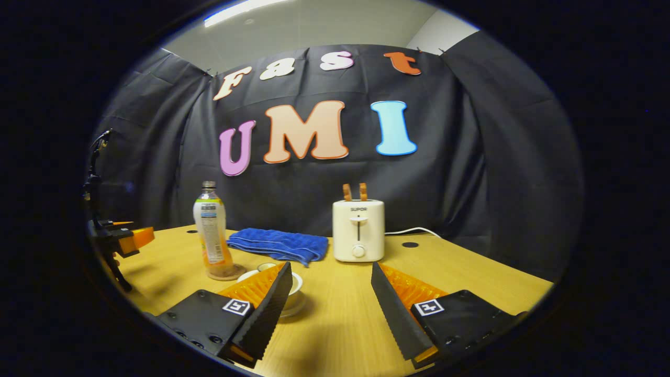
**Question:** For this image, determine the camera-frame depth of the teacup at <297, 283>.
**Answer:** 7.8 in

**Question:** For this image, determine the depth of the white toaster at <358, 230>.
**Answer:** 15.0 in

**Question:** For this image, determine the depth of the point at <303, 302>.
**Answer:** 7.7 in

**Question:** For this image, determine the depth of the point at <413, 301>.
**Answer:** 2.9 in

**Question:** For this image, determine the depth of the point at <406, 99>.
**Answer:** 25.1 in

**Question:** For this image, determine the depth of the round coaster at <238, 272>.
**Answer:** 11.3 in

